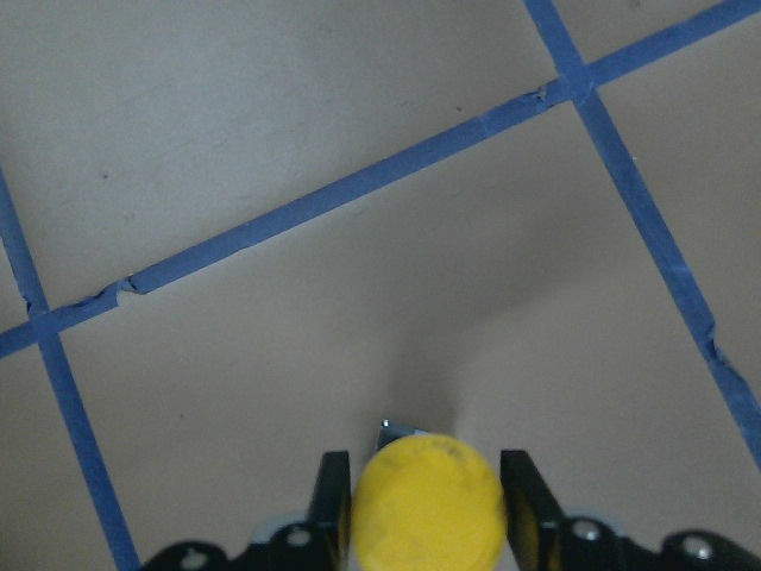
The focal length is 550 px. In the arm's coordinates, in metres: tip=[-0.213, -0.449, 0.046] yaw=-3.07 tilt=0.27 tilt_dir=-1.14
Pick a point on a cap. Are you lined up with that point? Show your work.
Cap: at (427, 504)
Spot straight below the gripper: (423, 484)
Error right in the picture: about 0.001 m
Error up in the picture: about -0.003 m
Picture right, in the arm's axes = (cos(yaw), sin(yaw)) = (cos(-3.07), sin(-3.07)) = (-0.997, -0.072)
Picture up, in the arm's axes = (-sin(yaw), cos(yaw)) = (0.072, -0.997)
Move = error right * picture right + error up * picture up = 0.001 * (-0.997, -0.072) + (-0.003) * (0.072, -0.997) = (-0.001, 0.003) m
Target = tip + move = (-0.213, -0.449) + (-0.001, 0.003) = (-0.214, -0.446) m
Length of the move = sqrt((-0.001)^2 + 0.003^2) = 0.003 m
Lined up (within 0.02 m)? 0.003 < 0.02, so yes
